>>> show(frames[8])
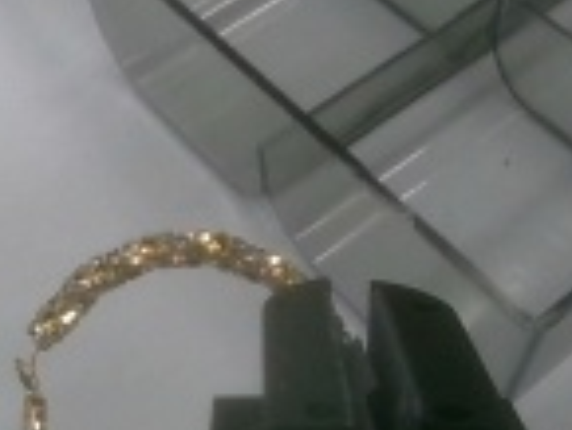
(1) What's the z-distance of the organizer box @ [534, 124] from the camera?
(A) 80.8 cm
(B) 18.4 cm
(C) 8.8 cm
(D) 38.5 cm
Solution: B
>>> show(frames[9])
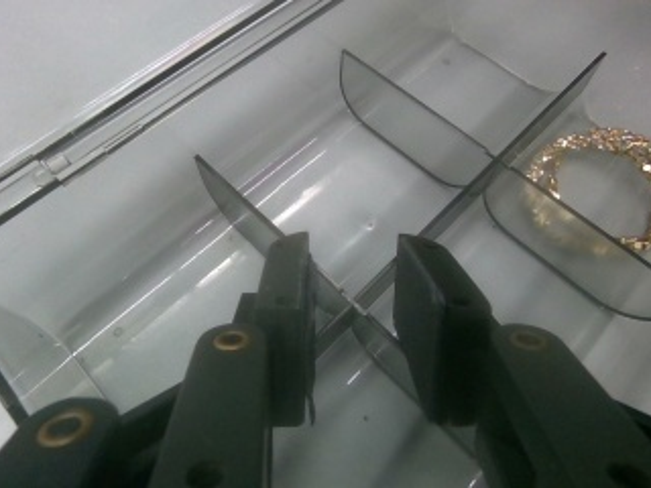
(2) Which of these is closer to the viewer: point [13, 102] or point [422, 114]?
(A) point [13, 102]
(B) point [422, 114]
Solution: B
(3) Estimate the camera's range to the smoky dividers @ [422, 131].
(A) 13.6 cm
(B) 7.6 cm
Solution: A
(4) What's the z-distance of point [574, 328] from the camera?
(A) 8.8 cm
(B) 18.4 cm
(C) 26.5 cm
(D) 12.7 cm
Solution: D
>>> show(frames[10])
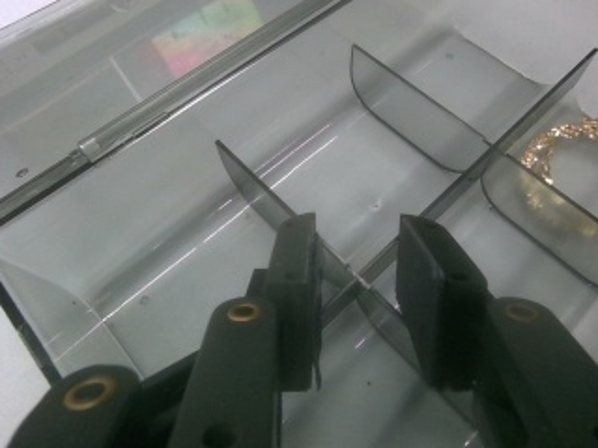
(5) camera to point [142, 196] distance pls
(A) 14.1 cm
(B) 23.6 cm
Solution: A
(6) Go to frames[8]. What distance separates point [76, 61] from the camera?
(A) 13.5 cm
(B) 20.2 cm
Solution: B
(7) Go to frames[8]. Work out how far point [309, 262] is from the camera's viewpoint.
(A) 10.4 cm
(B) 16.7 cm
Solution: B
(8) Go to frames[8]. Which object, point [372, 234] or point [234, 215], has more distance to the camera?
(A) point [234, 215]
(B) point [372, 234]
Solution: A
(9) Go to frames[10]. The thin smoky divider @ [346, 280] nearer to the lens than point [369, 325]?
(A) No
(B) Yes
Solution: B
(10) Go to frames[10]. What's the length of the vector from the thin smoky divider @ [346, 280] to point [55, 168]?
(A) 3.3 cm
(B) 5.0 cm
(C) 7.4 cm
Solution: C
